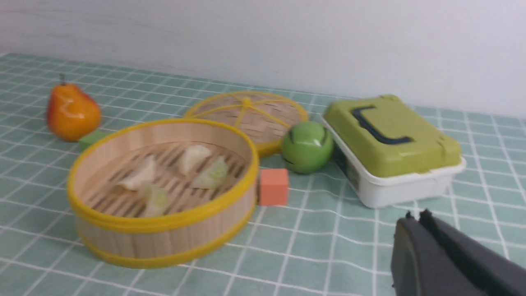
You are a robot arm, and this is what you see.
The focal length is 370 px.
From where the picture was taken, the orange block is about 47.7 cm away.
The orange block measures 3.6 cm across.
